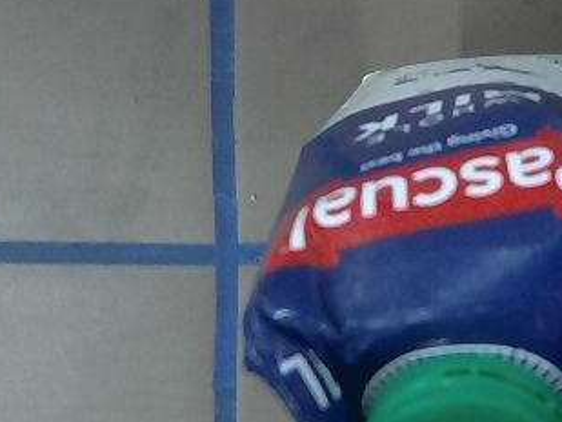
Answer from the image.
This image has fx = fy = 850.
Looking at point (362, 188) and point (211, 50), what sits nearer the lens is point (362, 188).
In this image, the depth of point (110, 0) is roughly 36 cm.
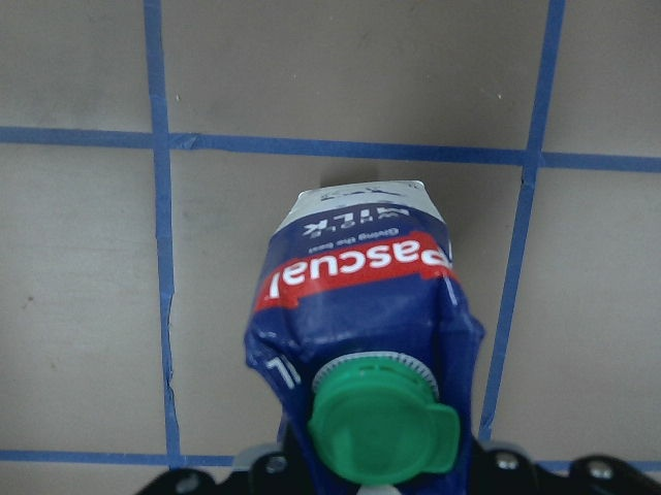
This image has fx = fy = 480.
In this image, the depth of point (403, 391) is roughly 12 cm.
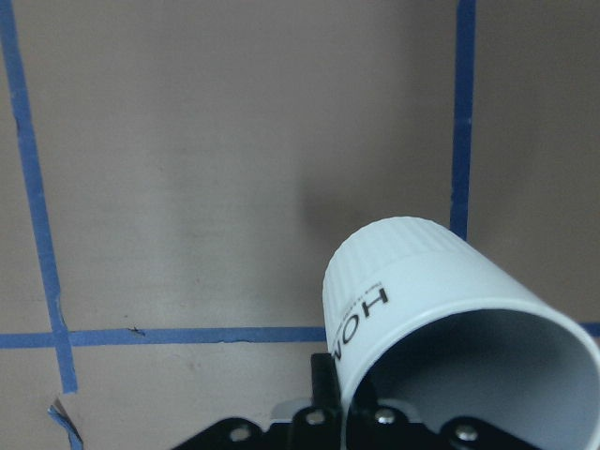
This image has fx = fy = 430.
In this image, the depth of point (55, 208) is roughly 25 cm.
